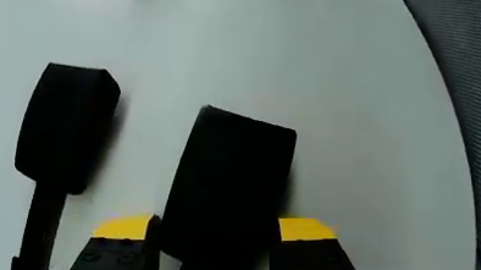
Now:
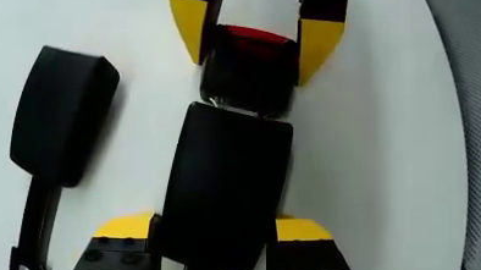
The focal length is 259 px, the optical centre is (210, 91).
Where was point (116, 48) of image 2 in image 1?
[118, 66]
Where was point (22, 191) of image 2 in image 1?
[25, 200]
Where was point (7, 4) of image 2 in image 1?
[11, 31]
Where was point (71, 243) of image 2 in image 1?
[74, 254]
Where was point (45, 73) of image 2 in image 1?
[50, 86]
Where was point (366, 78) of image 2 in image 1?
[355, 80]
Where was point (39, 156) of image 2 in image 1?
[43, 164]
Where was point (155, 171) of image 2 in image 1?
[158, 178]
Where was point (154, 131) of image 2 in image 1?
[155, 140]
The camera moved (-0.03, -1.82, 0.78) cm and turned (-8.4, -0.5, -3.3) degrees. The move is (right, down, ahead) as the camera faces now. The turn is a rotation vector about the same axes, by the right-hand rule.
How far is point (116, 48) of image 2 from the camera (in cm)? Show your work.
In image 1: (118, 66)
Lens distortion: too large to triangulate
Depth ≈ 16.9 cm
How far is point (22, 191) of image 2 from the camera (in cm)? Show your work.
In image 1: (25, 200)
Lens distortion: too large to triangulate
Depth ≈ 12.7 cm
